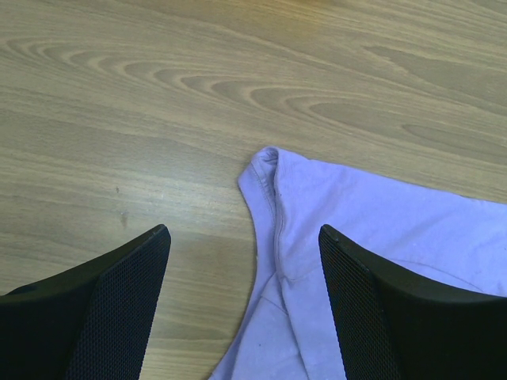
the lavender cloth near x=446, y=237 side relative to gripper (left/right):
right
